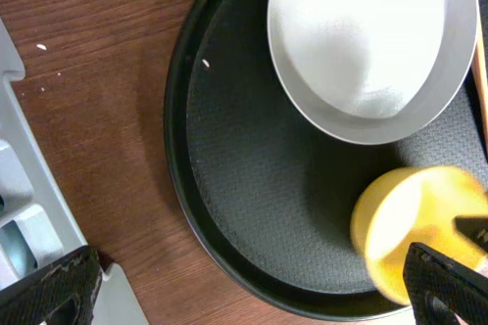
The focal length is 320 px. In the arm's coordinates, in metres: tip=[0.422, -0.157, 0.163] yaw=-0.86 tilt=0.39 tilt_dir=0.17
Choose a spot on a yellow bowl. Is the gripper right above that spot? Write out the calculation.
Yellow bowl: at (412, 203)
Going straight down, the gripper lands at: (209, 166)
Error right in the picture ≈ 0.185 m
Error up in the picture ≈ -0.038 m
Picture right, in the arm's axes = (cos(yaw), sin(yaw)) = (cos(-0.86), sin(-0.86)) = (0.652, -0.758)
Picture up, in the arm's axes = (-sin(yaw), cos(yaw)) = (0.758, 0.652)
Move = error right × picture right + error up × picture up = 0.185 × (0.652, -0.758) + (-0.038) × (0.758, 0.652) = (0.092, -0.165) m
New position = tip + move = (0.422, -0.157) + (0.092, -0.165) = (0.514, -0.322) m
Distance to move = √(0.092² + (-0.165)²) = 0.189 m
Lined up (within 0.02 m)? 0.189 ≥ 0.02, so no
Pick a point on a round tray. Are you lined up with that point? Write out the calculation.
Round tray: at (269, 178)
Going straight down, the gripper lands at: (209, 166)
Error right in the picture ≈ 0.051 m
Error up in the picture ≈ -0.012 m
Picture right, in the arm's axes = (cos(yaw), sin(yaw)) = (cos(-0.86), sin(-0.86)) = (0.652, -0.758)
Picture up, in the arm's axes = (-sin(yaw), cos(yaw)) = (0.758, 0.652)
Move = error right × picture right + error up × picture up = 0.051 × (0.652, -0.758) + (-0.012) × (0.758, 0.652) = (0.024, -0.046) m
New position = tip + move = (0.422, -0.157) + (0.024, -0.046) = (0.446, -0.203) m
Distance to move = √(0.024² + (-0.046)²) = 0.052 m
Lined up (within 0.02 m)? 0.052 ≥ 0.02, so no
